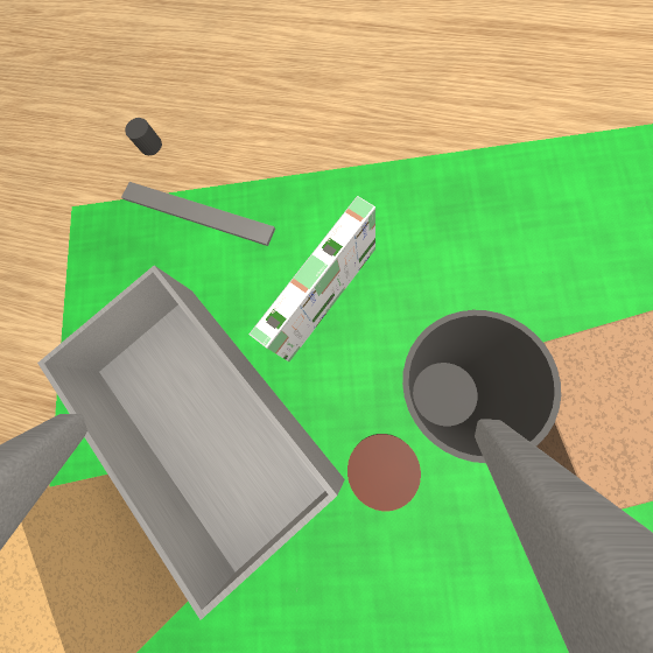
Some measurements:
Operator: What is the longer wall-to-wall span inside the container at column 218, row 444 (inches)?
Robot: 7.4
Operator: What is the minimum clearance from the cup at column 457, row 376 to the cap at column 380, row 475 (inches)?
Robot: 0.7
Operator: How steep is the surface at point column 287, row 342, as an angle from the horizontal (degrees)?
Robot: 90
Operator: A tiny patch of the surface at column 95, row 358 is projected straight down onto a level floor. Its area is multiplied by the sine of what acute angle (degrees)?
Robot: 0
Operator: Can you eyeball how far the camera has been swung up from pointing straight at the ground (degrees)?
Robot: 14
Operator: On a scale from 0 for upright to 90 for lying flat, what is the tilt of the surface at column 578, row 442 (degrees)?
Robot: 90
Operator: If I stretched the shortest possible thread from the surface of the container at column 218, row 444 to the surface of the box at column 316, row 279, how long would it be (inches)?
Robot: 0.8
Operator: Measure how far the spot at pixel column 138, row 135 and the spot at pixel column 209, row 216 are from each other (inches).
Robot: 3.9
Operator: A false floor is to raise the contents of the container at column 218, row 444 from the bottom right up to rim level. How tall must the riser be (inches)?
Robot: 2.2
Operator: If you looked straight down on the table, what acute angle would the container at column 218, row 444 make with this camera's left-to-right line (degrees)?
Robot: 49
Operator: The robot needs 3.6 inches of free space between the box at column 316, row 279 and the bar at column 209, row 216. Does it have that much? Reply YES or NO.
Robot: NO.
